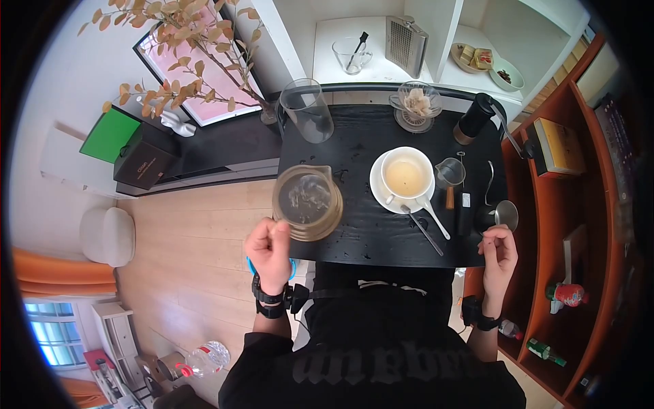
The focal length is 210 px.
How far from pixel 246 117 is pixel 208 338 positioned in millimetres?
1593

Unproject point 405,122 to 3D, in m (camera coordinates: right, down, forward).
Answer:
(0.178, -0.197, 0.441)

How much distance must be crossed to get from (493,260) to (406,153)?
9.78 inches

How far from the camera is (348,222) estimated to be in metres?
0.46

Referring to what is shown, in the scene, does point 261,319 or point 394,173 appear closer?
point 261,319

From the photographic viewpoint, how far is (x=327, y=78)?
51.4cm

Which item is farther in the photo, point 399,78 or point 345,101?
point 345,101

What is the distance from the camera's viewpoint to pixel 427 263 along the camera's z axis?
41.2 centimetres

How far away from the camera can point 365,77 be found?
484 millimetres

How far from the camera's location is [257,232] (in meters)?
0.26

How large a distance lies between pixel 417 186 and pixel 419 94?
0.21 meters

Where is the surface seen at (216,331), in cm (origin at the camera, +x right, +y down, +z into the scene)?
(-85.1, 93.7, 118.8)

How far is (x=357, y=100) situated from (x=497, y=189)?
28.14 inches

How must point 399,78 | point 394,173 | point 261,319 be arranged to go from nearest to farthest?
point 261,319 → point 394,173 → point 399,78

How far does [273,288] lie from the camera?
28.5 centimetres

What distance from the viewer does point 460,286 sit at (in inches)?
38.06

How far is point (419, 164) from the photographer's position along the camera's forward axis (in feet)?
1.22

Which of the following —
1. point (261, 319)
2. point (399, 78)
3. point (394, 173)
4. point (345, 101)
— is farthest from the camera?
point (345, 101)

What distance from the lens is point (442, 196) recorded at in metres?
0.44

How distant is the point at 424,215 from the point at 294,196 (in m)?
0.28

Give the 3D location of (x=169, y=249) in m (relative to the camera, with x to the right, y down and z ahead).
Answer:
(-1.304, 0.350, 1.302)

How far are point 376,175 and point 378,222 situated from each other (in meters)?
0.10
